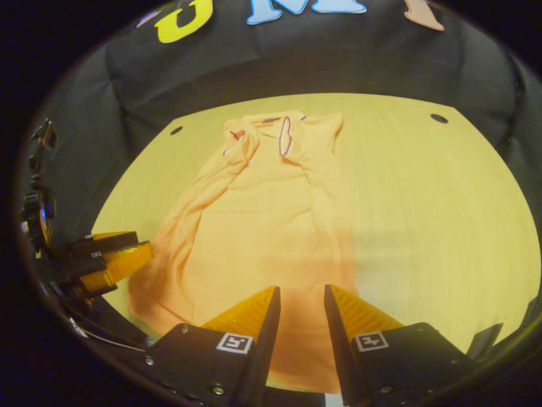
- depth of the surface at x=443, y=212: 6.5 in
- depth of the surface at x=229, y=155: 12.3 in
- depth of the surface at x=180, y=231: 9.3 in
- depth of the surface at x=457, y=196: 6.7 in
